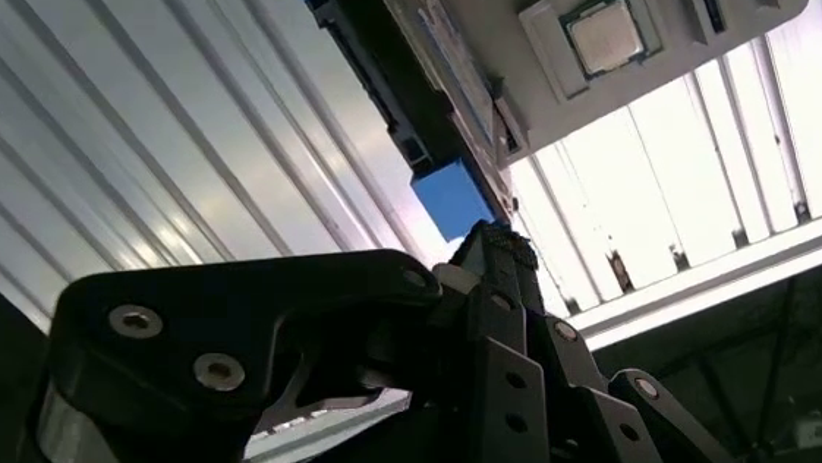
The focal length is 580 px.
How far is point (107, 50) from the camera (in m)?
0.337
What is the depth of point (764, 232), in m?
0.379
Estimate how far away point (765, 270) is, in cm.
39.3
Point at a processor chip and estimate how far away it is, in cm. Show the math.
Position in the image: (602, 34)
Edges: (575, 50), (635, 25)
Size in pixels = √((635 − 575)² + (50 − 25)²) = 65 px
Actual size ≈ 3.2 cm
Distance = focal length × actual size ÷ size in pixels = 580 × 3.2 ÷ 65 = 28.6 cm
